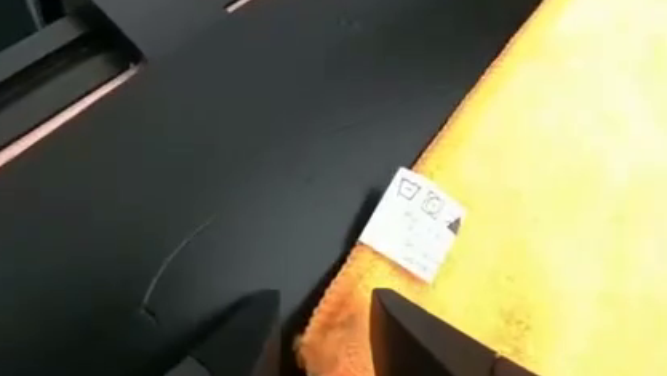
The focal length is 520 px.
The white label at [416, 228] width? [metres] 0.020 metres
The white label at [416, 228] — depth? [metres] 0.122 metres
